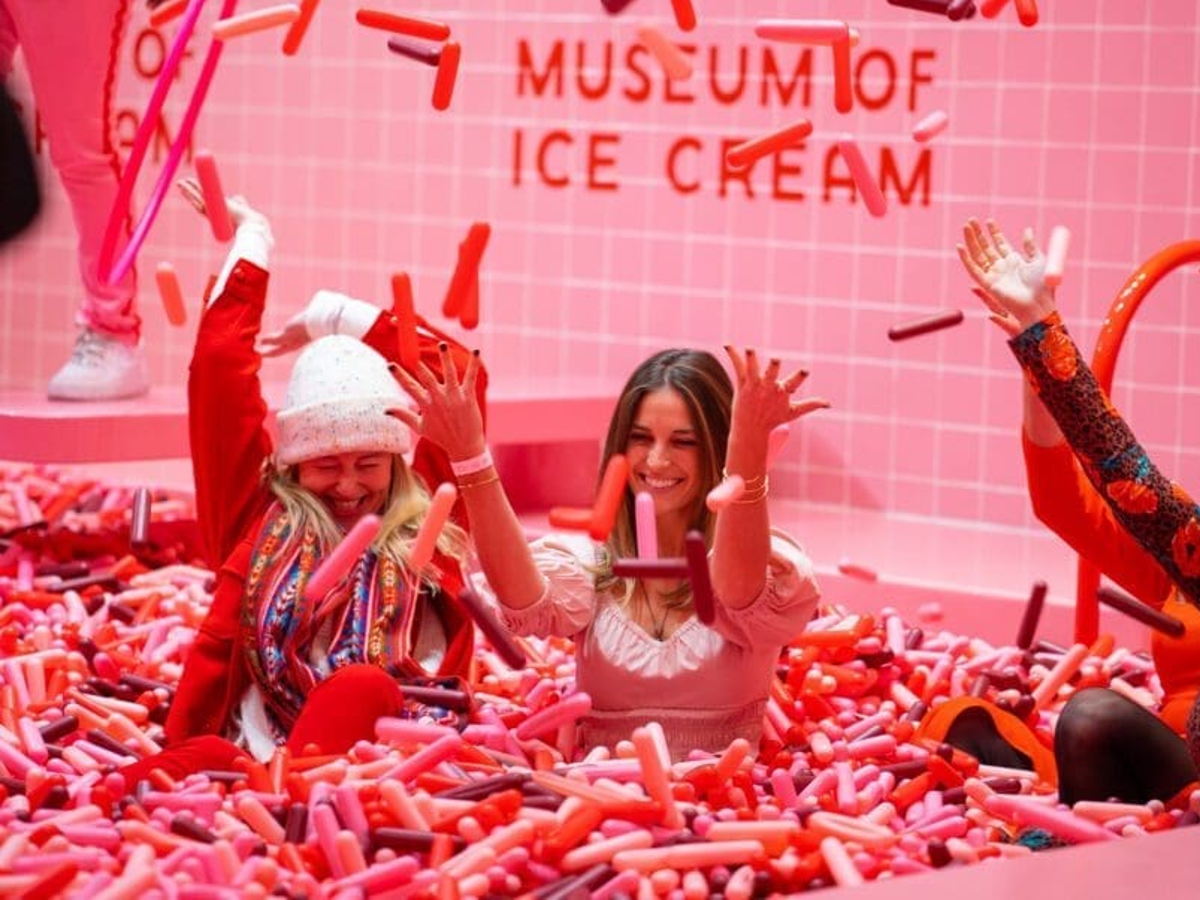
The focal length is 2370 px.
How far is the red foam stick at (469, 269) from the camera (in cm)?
516.4
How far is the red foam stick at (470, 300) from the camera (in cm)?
544.1
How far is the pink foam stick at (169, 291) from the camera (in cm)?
551.2
